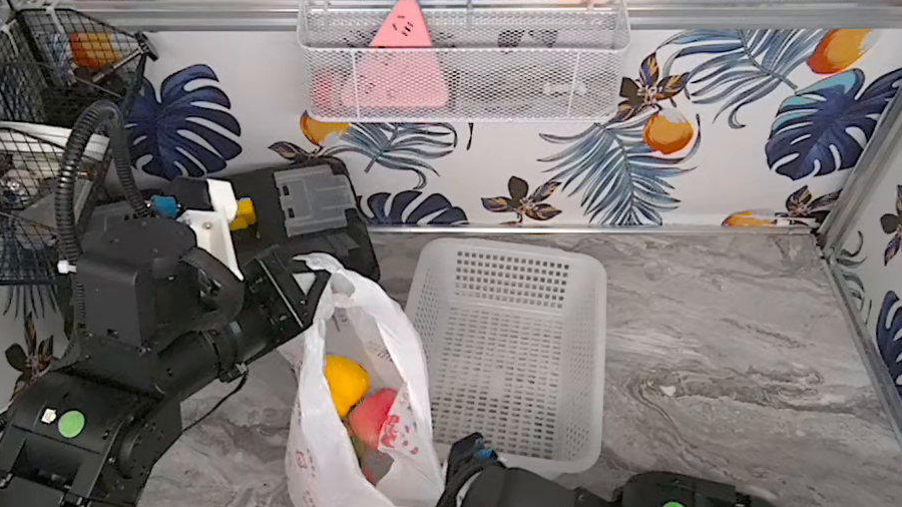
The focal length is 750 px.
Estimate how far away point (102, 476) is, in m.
0.417
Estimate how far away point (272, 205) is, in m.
1.023
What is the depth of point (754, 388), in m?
1.052
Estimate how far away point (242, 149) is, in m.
1.152
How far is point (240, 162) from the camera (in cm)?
116.4
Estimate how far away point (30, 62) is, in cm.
96.3
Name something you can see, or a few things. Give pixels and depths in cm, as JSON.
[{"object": "pink triangle card", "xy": [400, 65], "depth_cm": 94.7}]
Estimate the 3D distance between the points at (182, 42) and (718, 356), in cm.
86.8
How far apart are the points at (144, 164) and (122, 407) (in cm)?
85.9
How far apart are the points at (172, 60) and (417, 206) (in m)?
0.431
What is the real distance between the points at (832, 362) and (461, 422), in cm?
55.1
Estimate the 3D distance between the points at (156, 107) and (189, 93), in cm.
6.0
